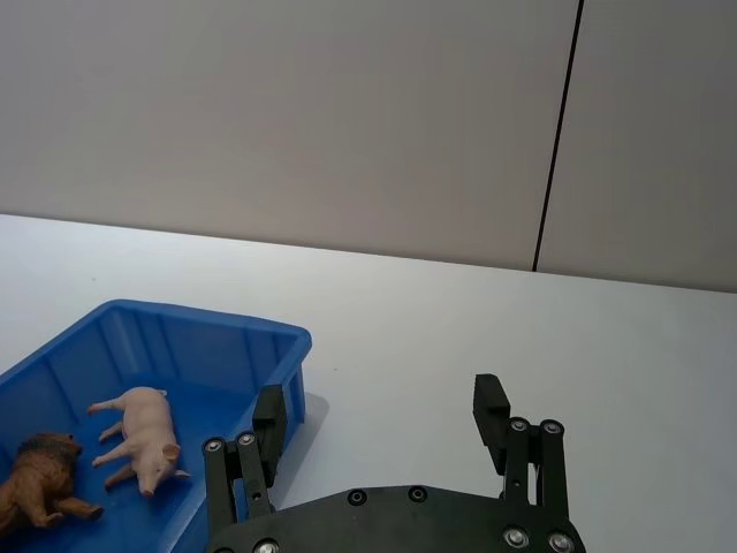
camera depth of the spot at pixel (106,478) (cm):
30.1
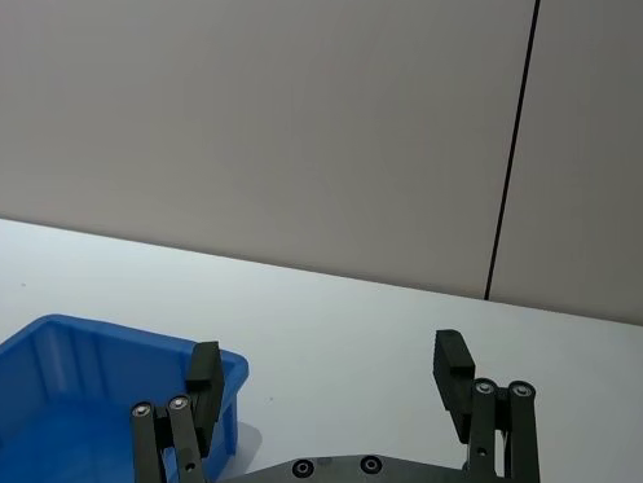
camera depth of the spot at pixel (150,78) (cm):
58.7
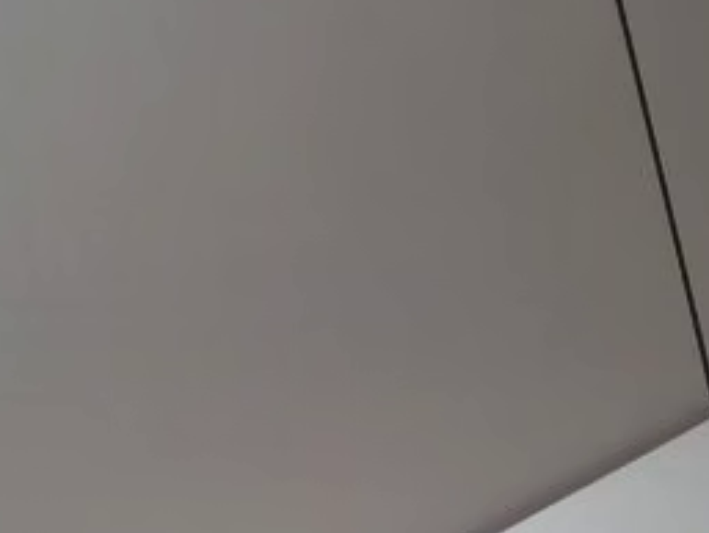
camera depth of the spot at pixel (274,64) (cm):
51.3
